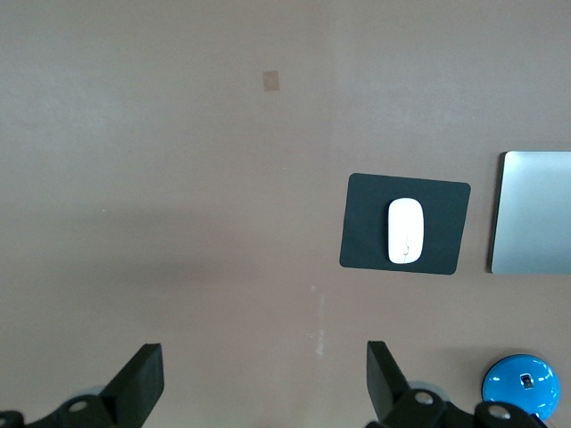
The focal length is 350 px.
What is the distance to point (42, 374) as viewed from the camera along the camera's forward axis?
0.63m

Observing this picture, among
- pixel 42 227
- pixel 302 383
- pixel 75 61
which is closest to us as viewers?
pixel 75 61

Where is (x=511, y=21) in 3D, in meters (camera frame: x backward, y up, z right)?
(-0.528, 0.303, 0.344)

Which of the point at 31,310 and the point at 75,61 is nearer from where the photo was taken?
the point at 75,61

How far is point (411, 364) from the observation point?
0.64 meters

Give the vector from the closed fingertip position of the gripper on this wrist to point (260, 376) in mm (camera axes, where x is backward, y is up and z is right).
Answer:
(-472, -231, -40)

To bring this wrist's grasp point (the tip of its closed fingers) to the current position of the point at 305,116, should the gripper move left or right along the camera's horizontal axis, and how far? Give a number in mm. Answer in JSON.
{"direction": "right", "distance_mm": 38}

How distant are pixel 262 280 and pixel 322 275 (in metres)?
0.10

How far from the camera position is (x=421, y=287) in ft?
2.00

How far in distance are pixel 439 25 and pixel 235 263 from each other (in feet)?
1.64

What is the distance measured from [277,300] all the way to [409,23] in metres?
0.49

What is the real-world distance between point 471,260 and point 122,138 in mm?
621

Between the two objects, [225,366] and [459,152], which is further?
[225,366]

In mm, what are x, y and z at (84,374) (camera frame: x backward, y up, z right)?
(-628, -286, -374)

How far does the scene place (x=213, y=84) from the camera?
1.762 feet

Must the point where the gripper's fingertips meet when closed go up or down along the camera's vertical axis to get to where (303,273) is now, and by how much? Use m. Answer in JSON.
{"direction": "down", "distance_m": 0.033}

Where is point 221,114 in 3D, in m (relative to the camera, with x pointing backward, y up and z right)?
(-0.546, 0.164, -0.105)

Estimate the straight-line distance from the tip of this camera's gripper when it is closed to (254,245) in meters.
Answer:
0.43

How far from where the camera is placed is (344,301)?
61.1 cm

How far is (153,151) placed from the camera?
0.56m

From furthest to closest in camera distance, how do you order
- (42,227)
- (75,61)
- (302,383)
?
(302,383), (42,227), (75,61)

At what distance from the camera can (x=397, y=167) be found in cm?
56.8

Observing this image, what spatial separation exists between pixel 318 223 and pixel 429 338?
30.0cm

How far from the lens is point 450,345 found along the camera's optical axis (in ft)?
2.07

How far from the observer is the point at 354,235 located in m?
0.59

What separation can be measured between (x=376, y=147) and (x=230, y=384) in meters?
0.50

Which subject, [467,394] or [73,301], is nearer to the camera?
[73,301]
